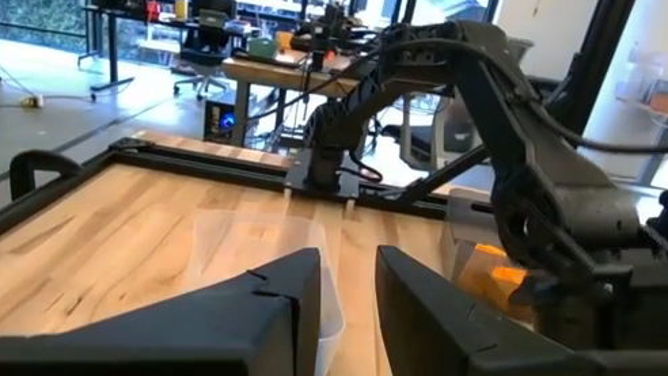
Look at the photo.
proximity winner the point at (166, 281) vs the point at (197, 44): point at (166, 281)
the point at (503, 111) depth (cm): 33
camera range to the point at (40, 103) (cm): 339
